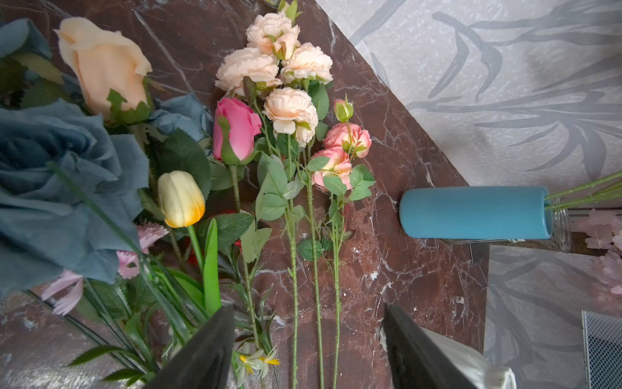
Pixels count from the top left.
If someone wrongly assumed the blue vase and the pink rose at (245,120) were equally far from the camera, would they underestimate or overestimate how big the blue vase is compared with the pink rose at (245,120)? Answer: Underestimate.
Does a tool sliding straight from the pink rose at (245,120) to the blue vase move toward the image's right edge? Answer: Yes.
In a swap of the blue vase and the pink rose at (245,120), is the pink rose at (245,120)'s trip across the image toward the right or left? Answer: Right.
Which of the blue vase or the pink rose at (245,120) could the wrist camera touch with a shorter straight move? Answer: The pink rose.
If someone viewed this photo upside down, would the pink rose at (245,120) look higher than the blue vase to them? Answer: No.
